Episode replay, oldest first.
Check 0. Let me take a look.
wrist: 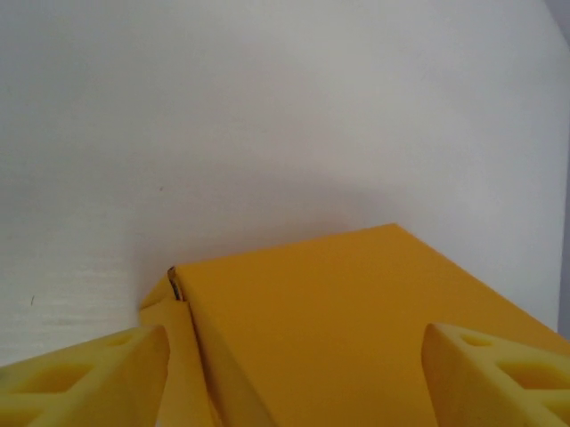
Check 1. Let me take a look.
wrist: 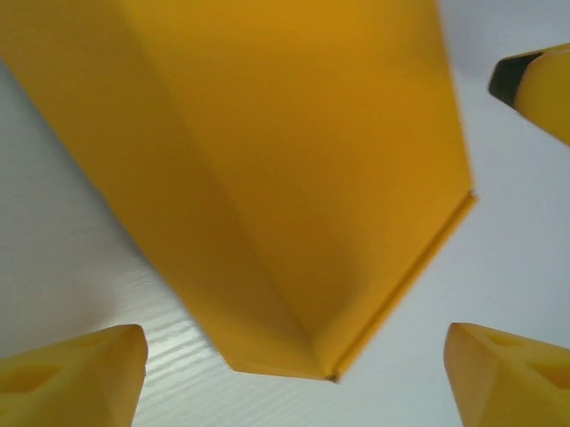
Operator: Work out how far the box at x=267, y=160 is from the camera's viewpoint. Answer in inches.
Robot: 3.1 in
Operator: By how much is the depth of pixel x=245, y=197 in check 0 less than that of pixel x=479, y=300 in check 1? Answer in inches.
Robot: 3.1 in
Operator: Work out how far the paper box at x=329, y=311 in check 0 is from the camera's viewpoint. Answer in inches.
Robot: 5.2 in
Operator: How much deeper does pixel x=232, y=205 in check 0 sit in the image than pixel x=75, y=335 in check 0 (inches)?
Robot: 1.7 in
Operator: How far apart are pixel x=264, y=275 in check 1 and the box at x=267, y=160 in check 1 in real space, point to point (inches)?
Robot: 1.1 in
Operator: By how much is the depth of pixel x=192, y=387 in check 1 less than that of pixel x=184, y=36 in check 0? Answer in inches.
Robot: 1.5 in
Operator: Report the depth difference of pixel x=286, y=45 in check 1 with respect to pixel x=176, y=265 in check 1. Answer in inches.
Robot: -0.8 in
